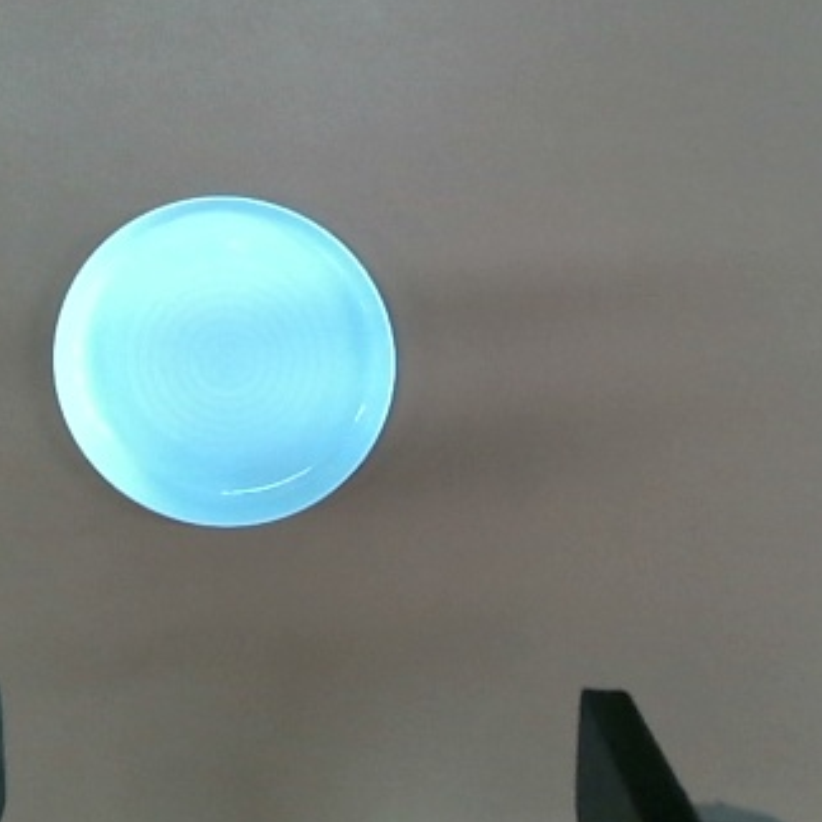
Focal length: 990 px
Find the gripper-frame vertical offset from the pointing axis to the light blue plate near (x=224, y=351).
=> Roughly 0.6in up.
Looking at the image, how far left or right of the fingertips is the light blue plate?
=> Approximately 2.5in to the left.
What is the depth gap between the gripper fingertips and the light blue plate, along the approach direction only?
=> Roughly 15.4in.
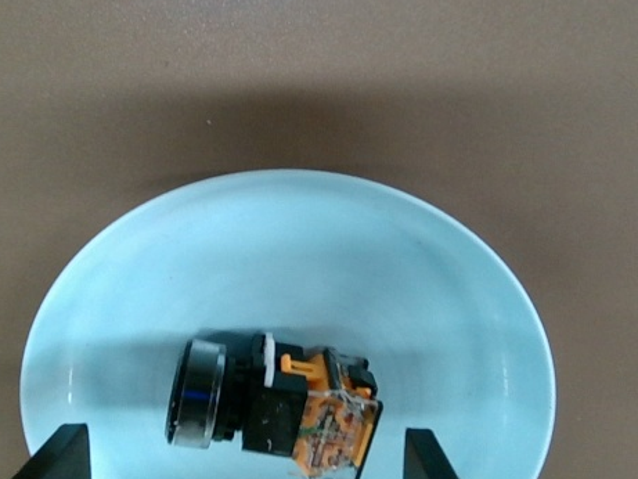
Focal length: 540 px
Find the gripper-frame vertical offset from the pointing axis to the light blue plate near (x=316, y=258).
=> Roughly 2.1in up.
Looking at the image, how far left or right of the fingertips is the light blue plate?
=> Approximately 0.8in to the right.
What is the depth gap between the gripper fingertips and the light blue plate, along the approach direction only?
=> Roughly 1.0in.
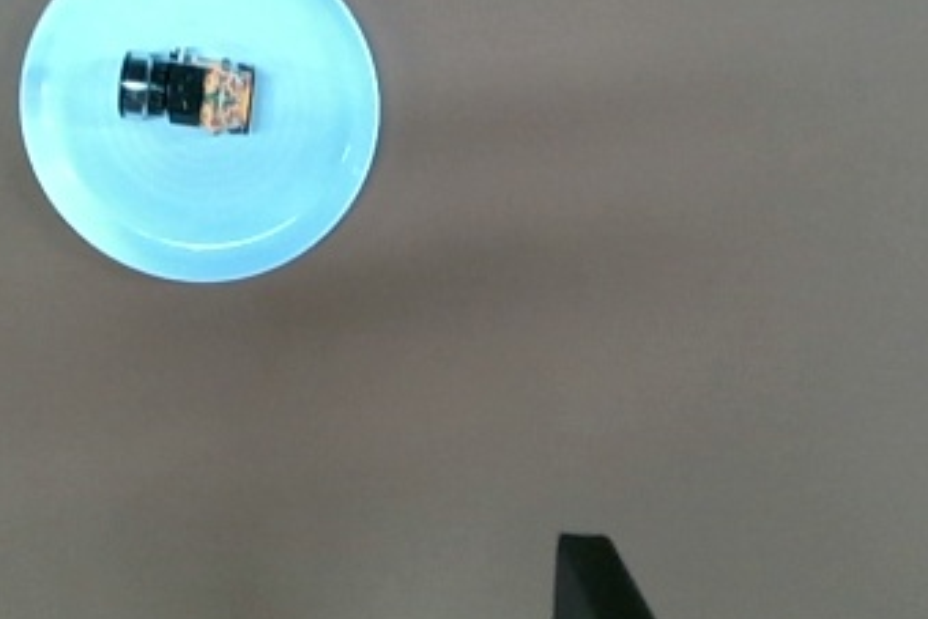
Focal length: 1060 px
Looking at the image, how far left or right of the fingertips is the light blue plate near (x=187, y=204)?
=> Approximately 2.3in to the left.
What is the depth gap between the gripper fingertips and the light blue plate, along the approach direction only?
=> Roughly 16.3in.
